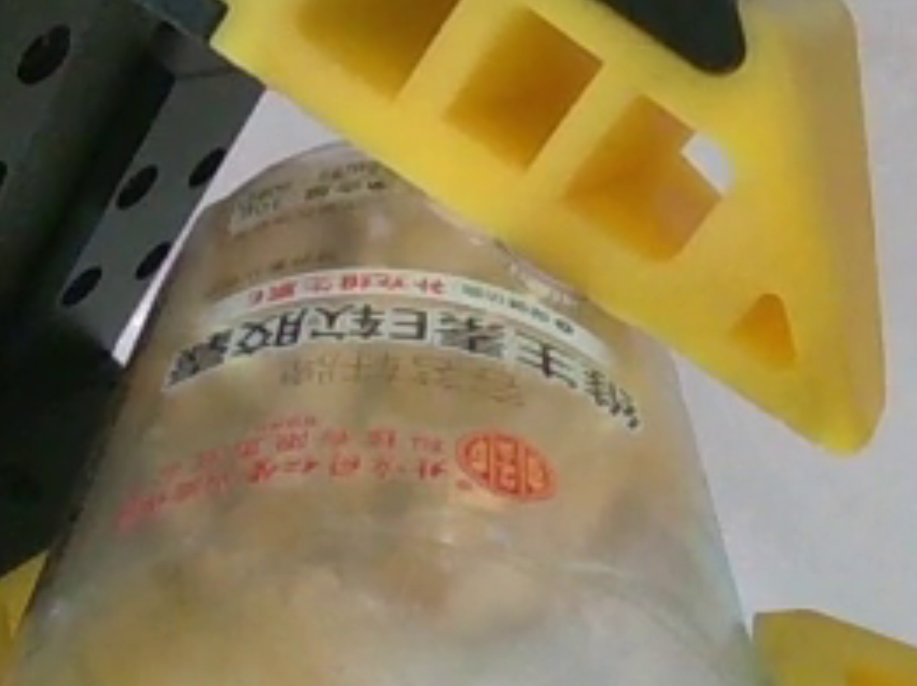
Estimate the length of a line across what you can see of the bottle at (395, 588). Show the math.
True size ≈ 4.2 cm
Edges: (40, 588), (733, 588)
Size in the image = 733 − 40 = 693 px
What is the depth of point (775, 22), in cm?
9.4
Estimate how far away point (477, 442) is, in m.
0.083
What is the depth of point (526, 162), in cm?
10.2
